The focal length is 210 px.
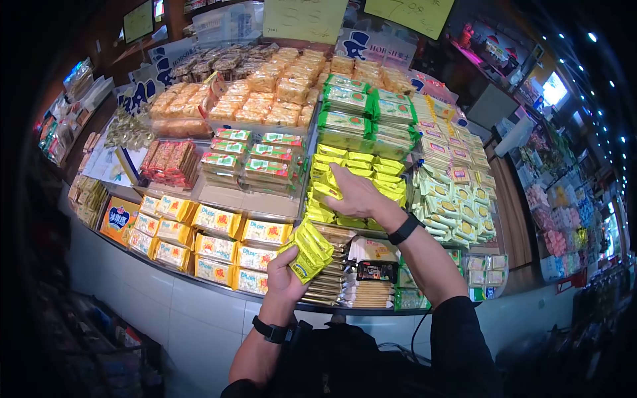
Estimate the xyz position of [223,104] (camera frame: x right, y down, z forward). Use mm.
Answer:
(-305, -280, 459)

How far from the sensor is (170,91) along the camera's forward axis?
0.47m

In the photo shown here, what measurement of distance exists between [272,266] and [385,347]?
4.517ft

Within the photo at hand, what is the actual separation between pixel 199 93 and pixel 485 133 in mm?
1351

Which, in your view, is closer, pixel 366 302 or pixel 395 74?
pixel 366 302

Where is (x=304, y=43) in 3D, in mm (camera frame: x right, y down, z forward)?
(-108, -599, 580)

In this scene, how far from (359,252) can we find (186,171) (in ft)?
1.82

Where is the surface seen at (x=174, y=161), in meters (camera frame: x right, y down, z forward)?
(-0.474, -0.129, 0.462)

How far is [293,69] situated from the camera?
1.686 feet

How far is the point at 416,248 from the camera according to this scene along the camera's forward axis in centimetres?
33.1

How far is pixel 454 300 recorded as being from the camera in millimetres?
264

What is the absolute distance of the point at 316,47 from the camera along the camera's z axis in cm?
60.0

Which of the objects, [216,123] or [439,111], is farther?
[439,111]

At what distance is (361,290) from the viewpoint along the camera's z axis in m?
0.51

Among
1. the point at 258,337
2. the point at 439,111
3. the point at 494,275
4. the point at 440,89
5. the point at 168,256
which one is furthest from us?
the point at 440,89

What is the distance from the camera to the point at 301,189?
1.728 ft

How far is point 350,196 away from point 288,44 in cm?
64.3

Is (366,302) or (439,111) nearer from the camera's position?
(366,302)

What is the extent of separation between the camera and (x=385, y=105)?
494mm

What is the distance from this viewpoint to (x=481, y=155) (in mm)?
839

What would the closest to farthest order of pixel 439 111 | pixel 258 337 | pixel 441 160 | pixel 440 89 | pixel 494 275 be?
pixel 258 337, pixel 441 160, pixel 494 275, pixel 439 111, pixel 440 89

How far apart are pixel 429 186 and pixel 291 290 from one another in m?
0.41

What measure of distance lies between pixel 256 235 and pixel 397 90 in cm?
62.3
